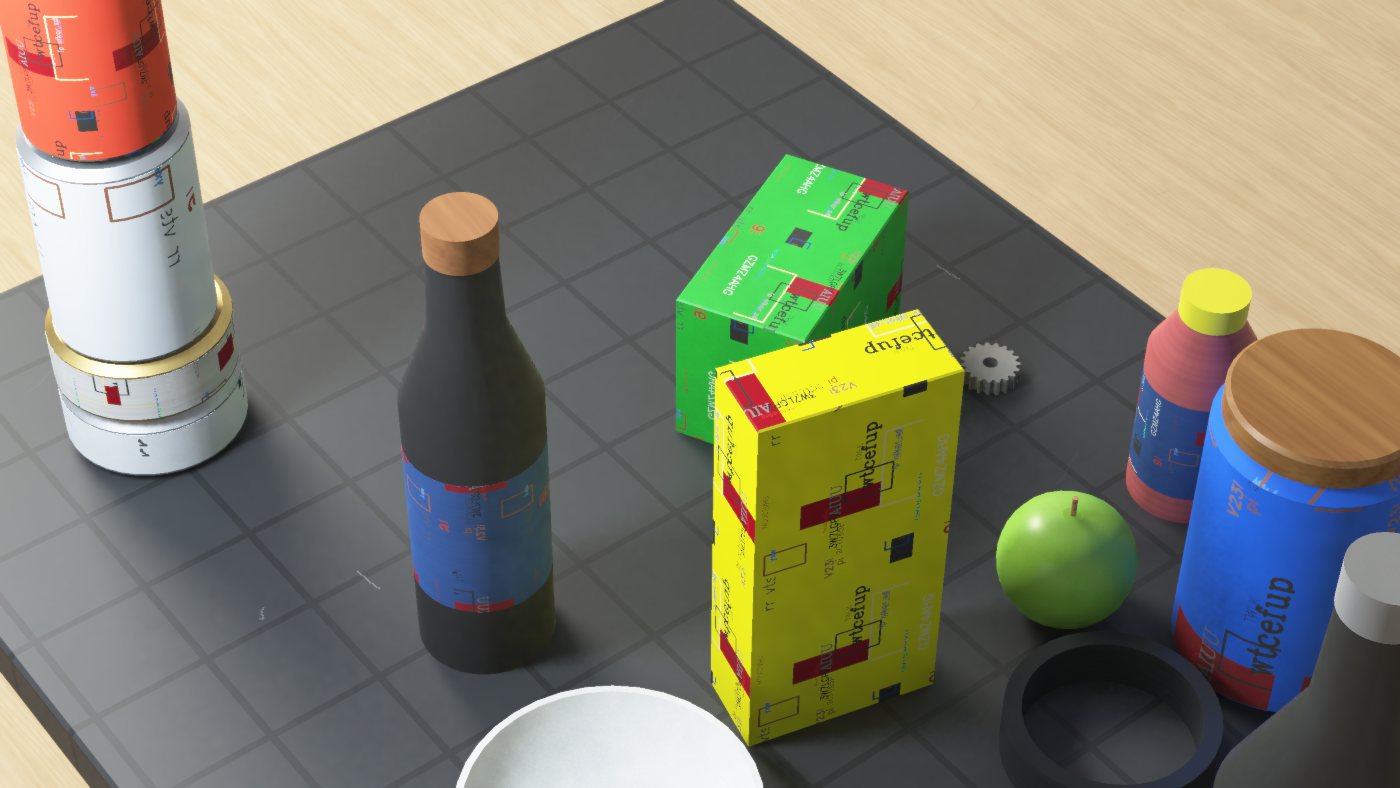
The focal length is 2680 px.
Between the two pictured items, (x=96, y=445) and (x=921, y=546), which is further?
(x=96, y=445)

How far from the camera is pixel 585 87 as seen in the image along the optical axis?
4.818 ft

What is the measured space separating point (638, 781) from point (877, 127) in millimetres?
467

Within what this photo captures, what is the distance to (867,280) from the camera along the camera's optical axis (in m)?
1.253

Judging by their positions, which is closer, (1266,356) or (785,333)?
(1266,356)

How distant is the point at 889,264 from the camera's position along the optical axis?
4.198 ft

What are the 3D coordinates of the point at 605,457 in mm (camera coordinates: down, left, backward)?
(30, 44, -1257)

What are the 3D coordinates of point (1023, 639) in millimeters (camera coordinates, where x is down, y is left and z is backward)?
(108, -142, -1176)

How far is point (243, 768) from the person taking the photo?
3.675ft

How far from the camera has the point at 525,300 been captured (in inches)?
52.70

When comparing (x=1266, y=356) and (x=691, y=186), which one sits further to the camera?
(x=691, y=186)

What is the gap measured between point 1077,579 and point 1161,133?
156.7cm

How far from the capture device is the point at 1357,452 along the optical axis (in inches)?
41.25

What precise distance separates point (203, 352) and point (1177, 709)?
46.0cm

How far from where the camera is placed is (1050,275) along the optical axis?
1.356 metres

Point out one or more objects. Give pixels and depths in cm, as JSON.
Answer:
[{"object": "gear", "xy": [990, 368], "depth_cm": 129.2}, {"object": "can", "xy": [123, 247], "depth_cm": 114.9}]

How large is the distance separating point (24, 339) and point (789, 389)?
470 mm

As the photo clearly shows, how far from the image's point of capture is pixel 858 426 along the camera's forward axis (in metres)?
1.026
